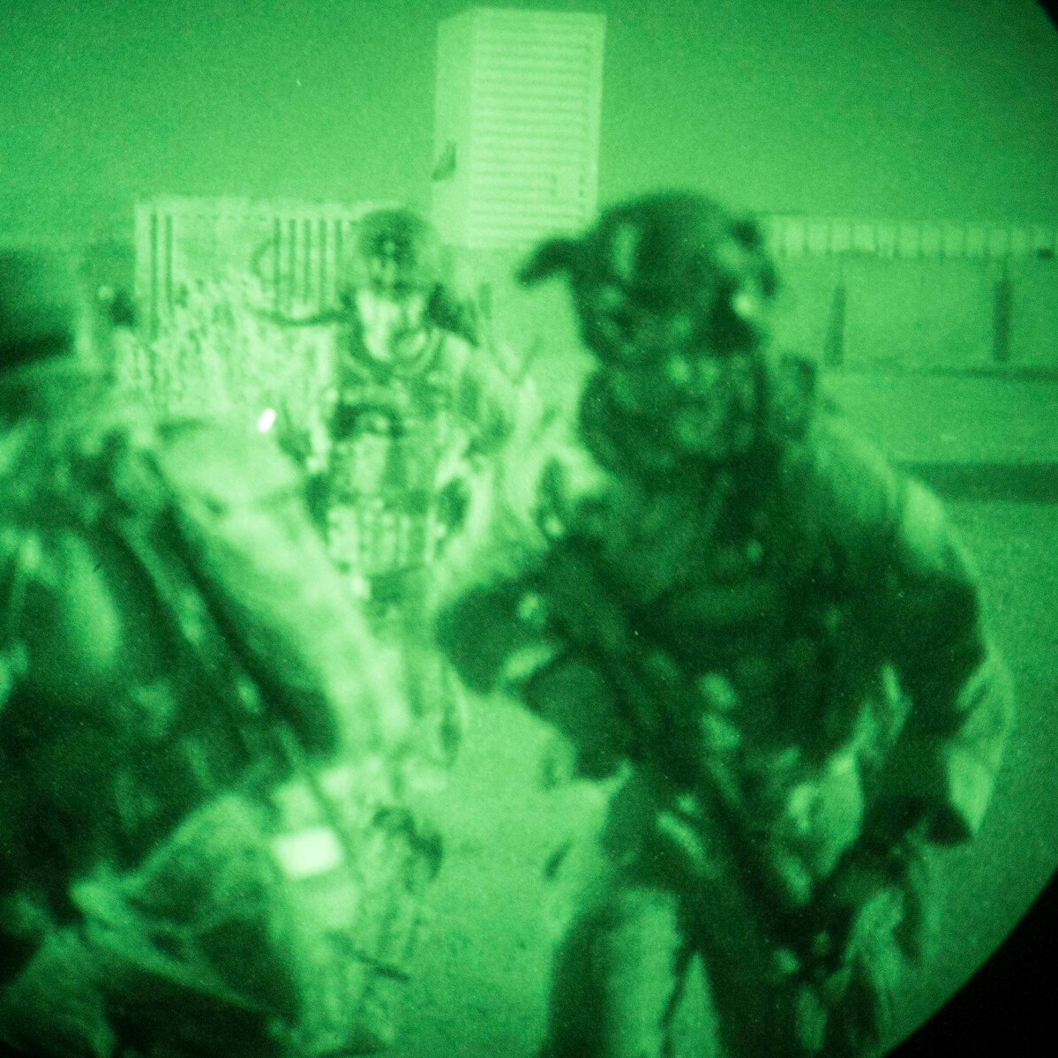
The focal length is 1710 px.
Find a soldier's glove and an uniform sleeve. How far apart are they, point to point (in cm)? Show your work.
Soldier's glove: at (880, 896), depth ≈ 197.6 cm
Uniform sleeve: at (922, 647), depth ≈ 192.2 cm
Offset across the image ≈ 29.2 cm
Depth offset = 197.6 - 192.2 = 5.4 cm
Straight-line distance = √(offset across the image² + depth offset²) = √(29.2² + 5.4²) = 29.7 cm
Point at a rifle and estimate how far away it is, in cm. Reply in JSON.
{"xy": [659, 719], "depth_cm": 191.3}
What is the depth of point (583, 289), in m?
1.855
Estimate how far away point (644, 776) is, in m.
1.922
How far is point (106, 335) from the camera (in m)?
1.848
